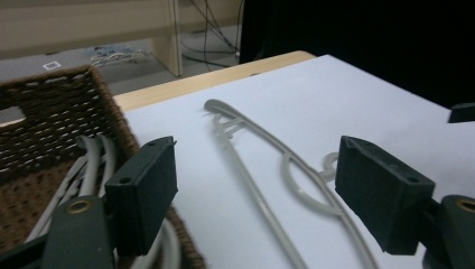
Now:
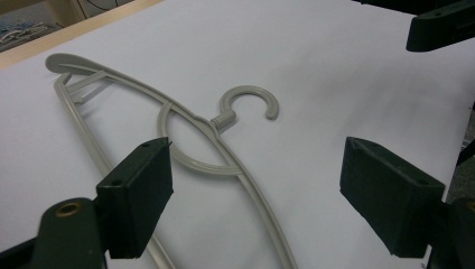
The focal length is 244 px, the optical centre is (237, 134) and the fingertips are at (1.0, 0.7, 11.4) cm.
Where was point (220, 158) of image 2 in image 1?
[326, 201]
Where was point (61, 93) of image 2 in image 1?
[218, 128]
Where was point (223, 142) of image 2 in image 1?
[329, 190]
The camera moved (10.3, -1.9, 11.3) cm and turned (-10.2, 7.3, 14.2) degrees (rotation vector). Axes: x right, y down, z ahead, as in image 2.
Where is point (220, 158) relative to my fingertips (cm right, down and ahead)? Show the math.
In image 1: (326, 201)
Lens distortion: small
With the camera's turn undone = (326, 201) rotated by (10.2, -7.3, -14.2) degrees = (298, 136)
Parallax in x = 298 - 220 = 78 px
Pixels from centre = 298 - 237 = 61 px
Depth = (focal length · move right - pixels from centre · move ahead) / parallax = (244 · 10.3 - 61 · 11.3) / 78 = (2513.2 - 689.3) / 78 = 1823.9 / 78 = 23.4 cm
Right of the camera = (x - centre x) · depth / focal length = (220 - 237) · 23.4 / 244 = -1.6 cm
Down from the camera = (y - centre y) · depth / focal length = (158 - 134) · 23.4 / 244 = 2.3 cm
From the fingertips = (right, down, depth) - fingertips = (-1.6, 2.3, 23.4) - (1.0, 0.7, 11.4) = (-2.6, 1.6, 12.0) cm
Between the fingers? no
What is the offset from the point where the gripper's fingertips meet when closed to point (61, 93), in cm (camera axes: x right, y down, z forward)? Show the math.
In image 1: (218, 128)
Lens distortion: small
With the camera's turn undone = (218, 128) rotated by (10.2, -7.3, -14.2) degrees = (179, 93)
Parallax in x = 179 - 61 = 118 px
Pixels from centre = 179 - 237 = -58 px
Depth = (focal length · move right - pixels from centre · move ahead) / parallax = (244 · 10.3 - (-58) · 11.3) / 118 = (2513.2 - (-655.4)) / 118 = 3168.6 / 118 = 26.9 cm
Right of the camera ≈ -19.7 cm
Down from the camera ≈ -4.6 cm
From the fingertips = (right, down, depth) - fingertips = (-19.7, -4.6, 26.9) - (1.0, 0.7, 11.4) = (-20.7, -5.3, 15.5) cm
Between the fingers? no
